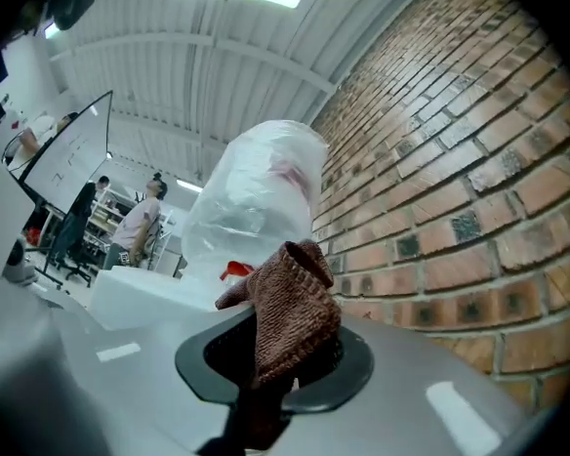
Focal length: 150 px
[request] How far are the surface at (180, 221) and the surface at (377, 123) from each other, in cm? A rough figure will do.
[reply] Roughly 461 centimetres in a straight line.
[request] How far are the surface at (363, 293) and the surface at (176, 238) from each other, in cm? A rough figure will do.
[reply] Roughly 469 centimetres in a straight line.
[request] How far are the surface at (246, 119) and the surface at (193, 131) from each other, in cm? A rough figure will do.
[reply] Roughly 102 centimetres in a straight line.
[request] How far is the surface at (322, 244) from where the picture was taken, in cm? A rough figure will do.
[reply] Around 49 centimetres.
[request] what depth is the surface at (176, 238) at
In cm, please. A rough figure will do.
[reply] 362 centimetres.
